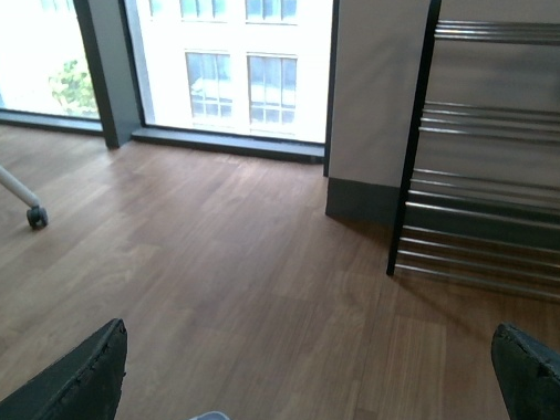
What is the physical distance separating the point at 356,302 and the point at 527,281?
386 millimetres

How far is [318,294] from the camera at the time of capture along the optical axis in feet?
2.937

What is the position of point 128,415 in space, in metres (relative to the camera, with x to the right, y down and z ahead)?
(-0.233, 0.317, 0.657)

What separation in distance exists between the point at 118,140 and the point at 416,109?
1183mm

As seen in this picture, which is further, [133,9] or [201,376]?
[133,9]

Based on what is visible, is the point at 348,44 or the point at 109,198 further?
the point at 109,198

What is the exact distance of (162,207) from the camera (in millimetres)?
1216

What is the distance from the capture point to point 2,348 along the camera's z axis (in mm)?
772

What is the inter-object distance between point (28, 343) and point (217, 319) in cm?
34.8

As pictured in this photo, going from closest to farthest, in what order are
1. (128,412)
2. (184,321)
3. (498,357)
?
(498,357)
(128,412)
(184,321)

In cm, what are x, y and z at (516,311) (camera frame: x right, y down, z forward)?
(46.3, 19.9, 85.5)

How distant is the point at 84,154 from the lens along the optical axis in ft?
5.084

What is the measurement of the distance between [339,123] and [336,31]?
201 mm

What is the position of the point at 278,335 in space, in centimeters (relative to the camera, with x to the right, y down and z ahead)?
(-0.3, 23.0, 79.6)

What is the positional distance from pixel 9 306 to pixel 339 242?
2.388ft

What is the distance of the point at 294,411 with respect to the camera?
2.158 feet

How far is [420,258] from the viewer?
1.011 metres

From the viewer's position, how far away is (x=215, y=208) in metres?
1.213

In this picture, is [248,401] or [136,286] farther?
[136,286]

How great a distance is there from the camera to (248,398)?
0.680 metres

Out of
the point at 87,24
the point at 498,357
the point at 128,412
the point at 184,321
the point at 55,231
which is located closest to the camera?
the point at 498,357

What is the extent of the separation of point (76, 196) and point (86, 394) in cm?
132.0

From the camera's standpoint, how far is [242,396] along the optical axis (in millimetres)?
684
